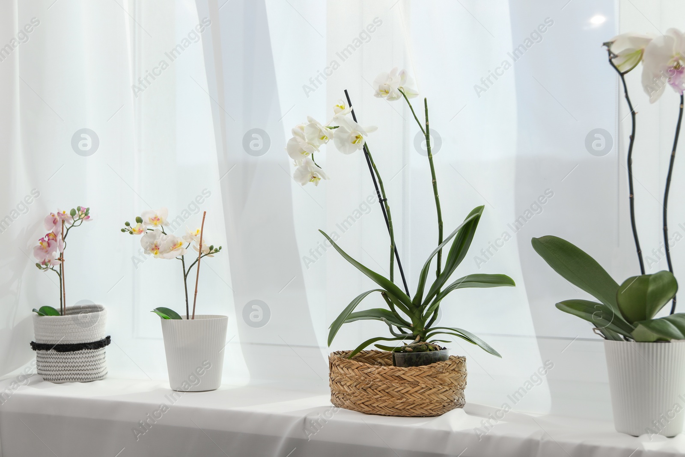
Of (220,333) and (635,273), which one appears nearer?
(635,273)

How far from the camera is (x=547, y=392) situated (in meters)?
1.03

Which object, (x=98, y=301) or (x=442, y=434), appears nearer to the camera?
(x=442, y=434)

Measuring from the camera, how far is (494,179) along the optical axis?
1095 millimetres

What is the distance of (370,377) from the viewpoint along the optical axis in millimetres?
939

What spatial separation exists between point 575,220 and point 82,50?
4.52 feet

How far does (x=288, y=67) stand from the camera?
126 cm

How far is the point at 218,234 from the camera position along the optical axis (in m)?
1.31

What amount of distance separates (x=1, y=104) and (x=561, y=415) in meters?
1.58

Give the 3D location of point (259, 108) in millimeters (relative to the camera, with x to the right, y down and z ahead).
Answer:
(-211, -305, 1263)

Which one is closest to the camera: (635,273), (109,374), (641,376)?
(641,376)

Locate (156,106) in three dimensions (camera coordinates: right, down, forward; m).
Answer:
(-0.51, -0.34, 1.38)

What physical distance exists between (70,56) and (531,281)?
136 cm

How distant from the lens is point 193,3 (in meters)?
1.35

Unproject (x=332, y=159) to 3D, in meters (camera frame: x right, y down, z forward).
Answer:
(-0.03, -0.17, 1.20)

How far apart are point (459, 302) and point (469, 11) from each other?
2.14 ft

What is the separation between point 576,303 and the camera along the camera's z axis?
88 cm

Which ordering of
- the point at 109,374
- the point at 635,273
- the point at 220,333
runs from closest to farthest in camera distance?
the point at 635,273 < the point at 220,333 < the point at 109,374

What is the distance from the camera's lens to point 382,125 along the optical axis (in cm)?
117

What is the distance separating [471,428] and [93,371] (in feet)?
3.17

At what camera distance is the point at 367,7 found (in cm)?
119

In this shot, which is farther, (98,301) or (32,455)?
(98,301)

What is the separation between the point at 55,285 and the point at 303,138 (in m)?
0.93
